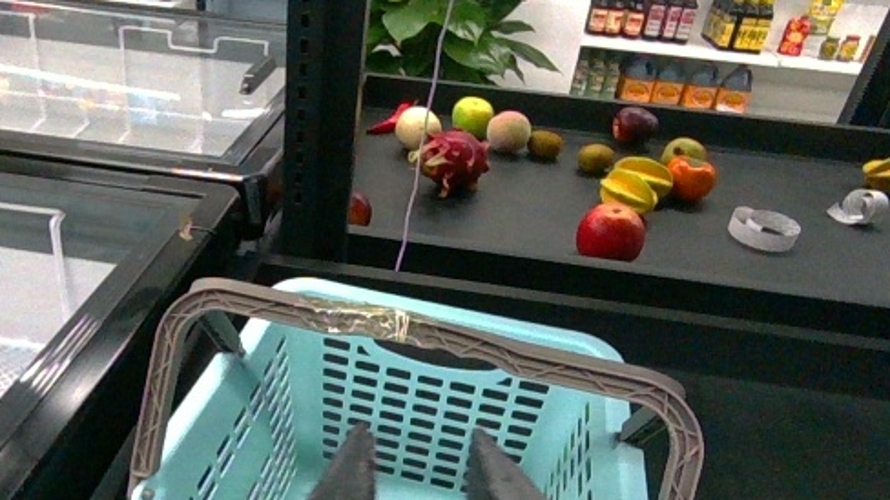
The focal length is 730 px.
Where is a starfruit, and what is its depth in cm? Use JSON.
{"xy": [885, 174], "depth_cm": 136.9}
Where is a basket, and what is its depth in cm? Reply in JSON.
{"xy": [248, 438], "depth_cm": 55.3}
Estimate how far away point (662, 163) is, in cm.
134.4
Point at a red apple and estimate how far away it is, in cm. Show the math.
Location: (610, 232)
Edges: (579, 227), (644, 235)
Size in the image = sqrt((644 - 579)**2 + (235 - 227)**2) = 65 px
True size ~ 9.3 cm
Depth = focal length * true size / size in the image = 730 * 9.3 / 65 = 104.4 cm
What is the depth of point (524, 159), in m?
1.389
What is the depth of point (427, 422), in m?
0.669
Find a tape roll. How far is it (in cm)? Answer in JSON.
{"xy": [759, 229], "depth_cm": 118.7}
